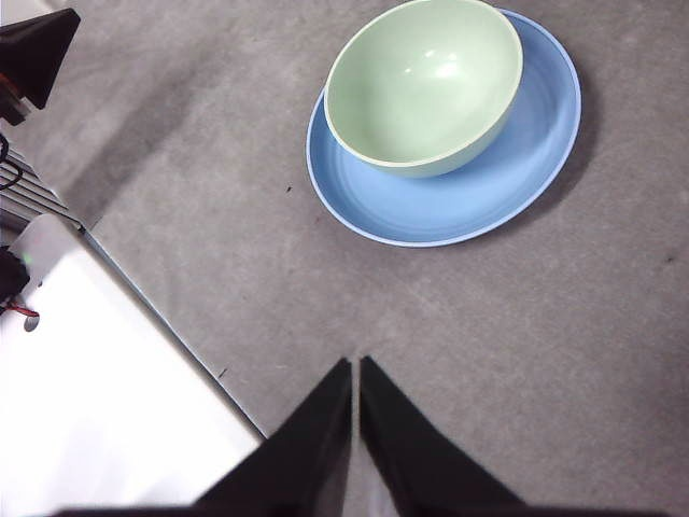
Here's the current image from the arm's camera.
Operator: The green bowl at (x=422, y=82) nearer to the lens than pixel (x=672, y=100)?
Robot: No.
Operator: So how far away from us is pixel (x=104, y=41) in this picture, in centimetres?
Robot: 57.9
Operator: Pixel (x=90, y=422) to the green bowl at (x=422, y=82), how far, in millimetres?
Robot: 386
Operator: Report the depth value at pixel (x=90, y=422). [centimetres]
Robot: 40.0
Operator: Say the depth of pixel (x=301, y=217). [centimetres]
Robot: 39.8
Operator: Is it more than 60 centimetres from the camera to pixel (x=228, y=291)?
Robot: No.
